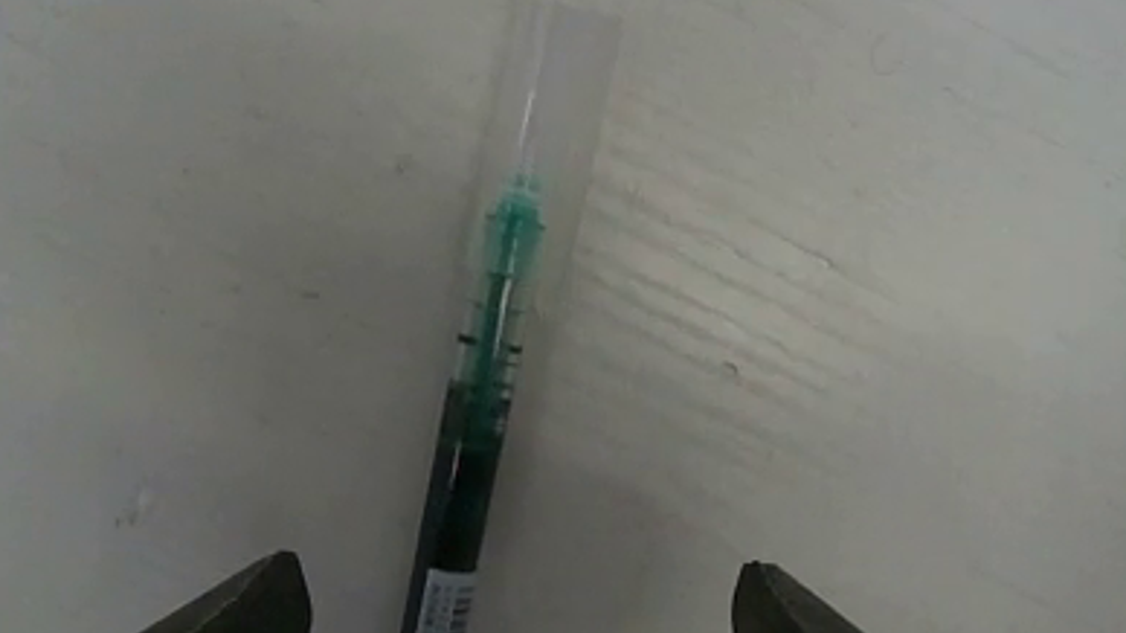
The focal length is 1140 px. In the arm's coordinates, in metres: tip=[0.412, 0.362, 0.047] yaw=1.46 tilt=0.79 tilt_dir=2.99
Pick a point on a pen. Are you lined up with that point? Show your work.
Pen: pixel (474, 477)
Going straight down, the gripper lands at: (519, 556)
Gap right in the picture ≈ -0.006 m
Gap up in the picture ≈ 0.012 m
Picture right, in the arm's axes = (cos(yaw), sin(yaw)) = (cos(1.46), sin(1.46)) = (0.111, 0.994)
Picture up, in the arm's axes = (-sin(yaw), cos(yaw)) = (-0.994, 0.111)
Move = gap right × picture right + gap up × picture up = -0.006 × (0.111, 0.994) + 0.012 × (-0.994, 0.111) = (-0.013, -0.005) m
Goal = tip + move = (0.412, 0.362) + (-0.013, -0.005) = (0.399, 0.357) m
Length of the move = √((-0.013)² + (-0.005)²) = 0.014 m
Lined up (within 0.02 m)? 0.014 < 0.02, so yes
